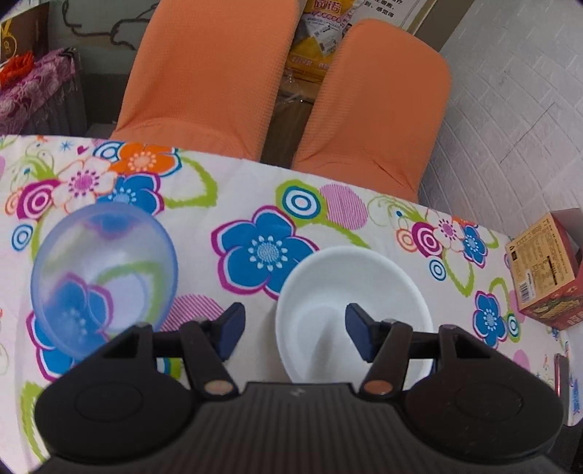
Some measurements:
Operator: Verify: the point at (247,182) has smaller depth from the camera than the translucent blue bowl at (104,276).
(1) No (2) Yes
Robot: 1
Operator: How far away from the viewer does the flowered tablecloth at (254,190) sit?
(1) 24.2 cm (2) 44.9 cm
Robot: 1
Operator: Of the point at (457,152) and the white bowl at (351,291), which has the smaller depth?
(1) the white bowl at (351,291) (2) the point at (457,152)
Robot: 1
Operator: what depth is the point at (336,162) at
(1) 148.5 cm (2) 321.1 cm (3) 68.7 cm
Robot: 3
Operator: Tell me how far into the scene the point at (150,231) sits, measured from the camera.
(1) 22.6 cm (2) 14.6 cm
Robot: 2
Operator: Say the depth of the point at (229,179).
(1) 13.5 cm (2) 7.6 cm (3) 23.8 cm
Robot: 3
